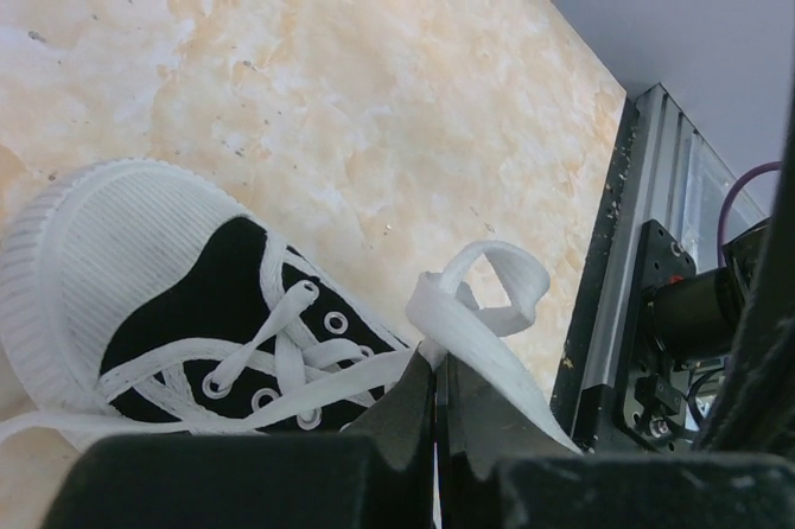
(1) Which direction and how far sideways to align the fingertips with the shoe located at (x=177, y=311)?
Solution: 85 millimetres left.
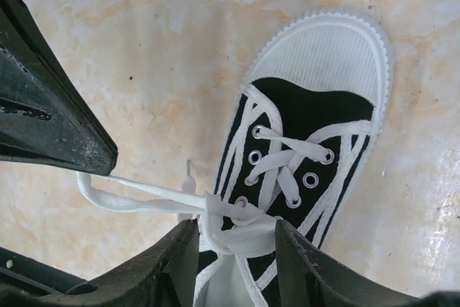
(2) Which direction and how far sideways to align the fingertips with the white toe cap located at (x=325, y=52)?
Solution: 50 millimetres right.
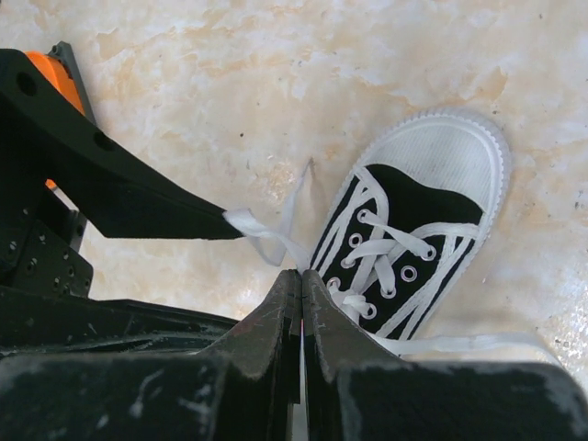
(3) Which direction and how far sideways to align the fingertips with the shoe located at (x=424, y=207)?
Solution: 67 millimetres right.
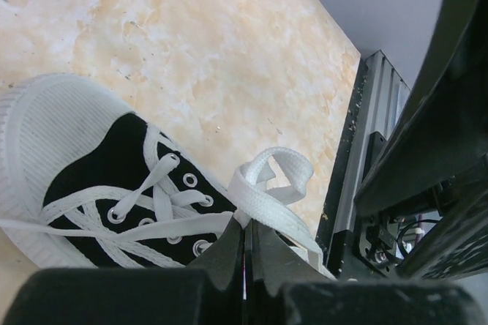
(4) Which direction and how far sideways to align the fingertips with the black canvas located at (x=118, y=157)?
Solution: 70 millimetres left.
